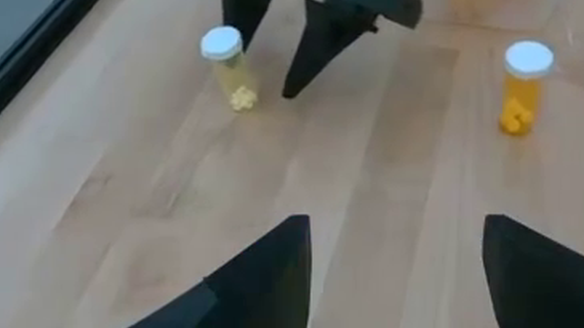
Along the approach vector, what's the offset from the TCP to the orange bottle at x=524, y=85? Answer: Approx. 20.4cm.
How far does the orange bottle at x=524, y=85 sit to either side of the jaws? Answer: 9.0cm right, approximately.
